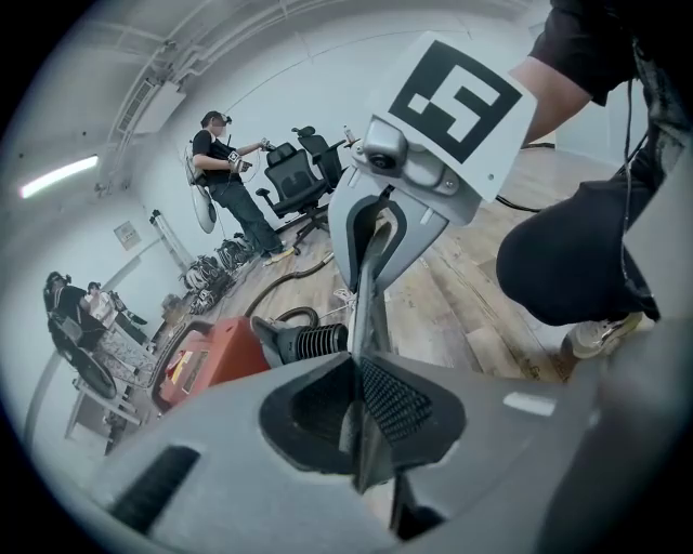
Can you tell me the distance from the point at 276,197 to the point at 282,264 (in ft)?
4.837

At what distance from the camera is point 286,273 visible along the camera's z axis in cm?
132.4

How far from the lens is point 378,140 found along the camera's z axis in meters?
0.085

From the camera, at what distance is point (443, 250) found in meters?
0.764

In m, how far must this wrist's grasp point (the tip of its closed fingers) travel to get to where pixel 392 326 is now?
0.512

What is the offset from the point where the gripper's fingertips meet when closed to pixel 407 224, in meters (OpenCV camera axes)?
(0.037, -0.092, 0.017)

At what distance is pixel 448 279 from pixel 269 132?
2800 mm

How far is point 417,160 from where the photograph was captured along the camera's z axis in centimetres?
9.3

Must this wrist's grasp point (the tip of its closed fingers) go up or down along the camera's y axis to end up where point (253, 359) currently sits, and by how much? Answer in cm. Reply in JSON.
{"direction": "down", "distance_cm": 5.3}

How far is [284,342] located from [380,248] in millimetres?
156

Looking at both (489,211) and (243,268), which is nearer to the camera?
(489,211)

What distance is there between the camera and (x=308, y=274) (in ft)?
3.724

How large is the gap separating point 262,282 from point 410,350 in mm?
1377

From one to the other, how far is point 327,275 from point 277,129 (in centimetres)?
232.3

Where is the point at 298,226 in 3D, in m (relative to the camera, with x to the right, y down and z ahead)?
(-0.843, -0.713, 2.439)

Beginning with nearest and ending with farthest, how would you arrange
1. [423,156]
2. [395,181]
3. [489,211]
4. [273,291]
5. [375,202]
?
[423,156] → [395,181] → [375,202] → [489,211] → [273,291]

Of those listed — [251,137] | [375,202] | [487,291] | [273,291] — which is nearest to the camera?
[375,202]

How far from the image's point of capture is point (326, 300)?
84.5 centimetres

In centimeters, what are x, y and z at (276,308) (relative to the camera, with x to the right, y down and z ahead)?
(-48.4, 23.6, 98.1)

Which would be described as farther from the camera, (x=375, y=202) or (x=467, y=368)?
(x=467, y=368)

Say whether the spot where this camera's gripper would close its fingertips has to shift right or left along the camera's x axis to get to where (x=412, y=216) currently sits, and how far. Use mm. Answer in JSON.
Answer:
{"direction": "right", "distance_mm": 40}

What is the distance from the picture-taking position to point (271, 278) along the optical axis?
1.382 m

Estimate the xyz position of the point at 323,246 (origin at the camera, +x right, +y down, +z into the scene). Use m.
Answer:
(-0.257, -0.231, 1.425)

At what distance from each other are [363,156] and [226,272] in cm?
309.1

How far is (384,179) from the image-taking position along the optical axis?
0.117 m

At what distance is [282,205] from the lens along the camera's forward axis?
4.081 ft
